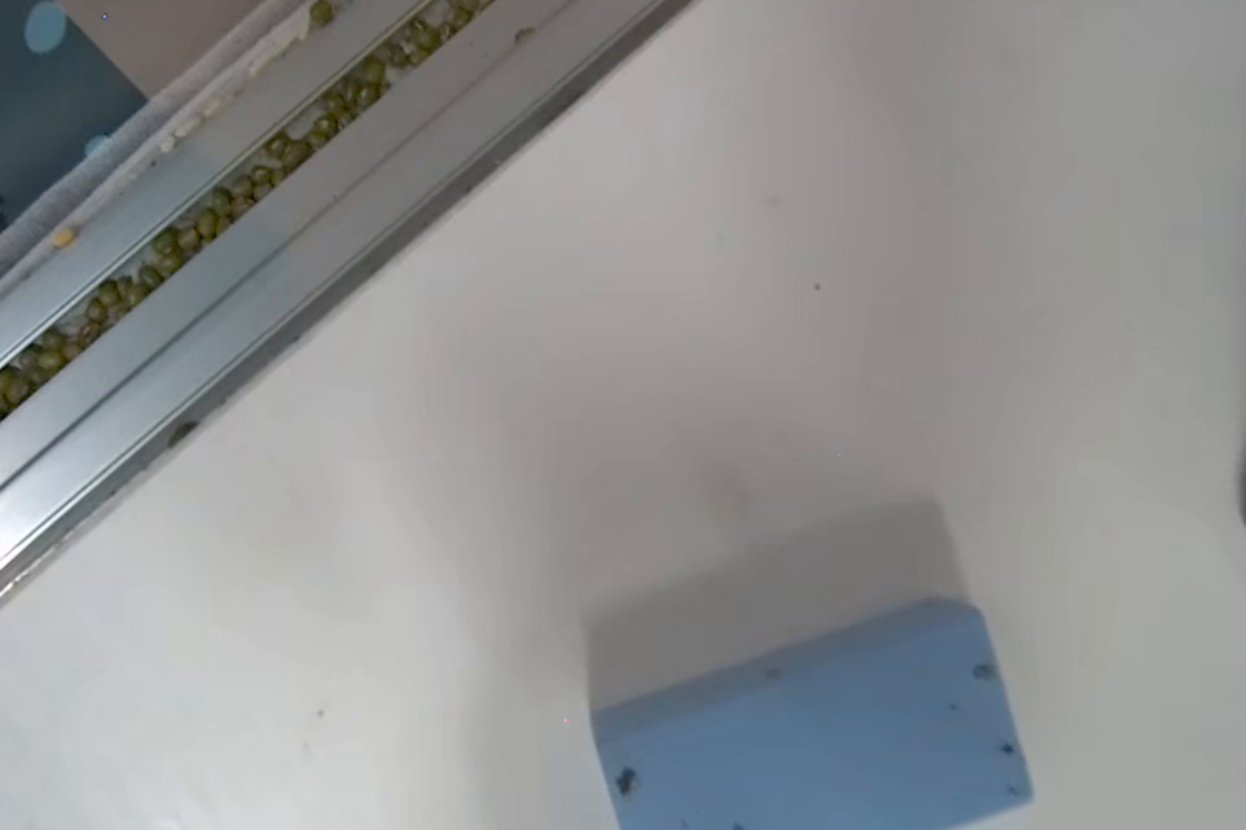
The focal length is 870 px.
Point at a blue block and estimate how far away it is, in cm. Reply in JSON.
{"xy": [843, 746], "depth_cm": 12.8}
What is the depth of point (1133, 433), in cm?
14.1
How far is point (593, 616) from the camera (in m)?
0.141
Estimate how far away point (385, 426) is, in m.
0.139
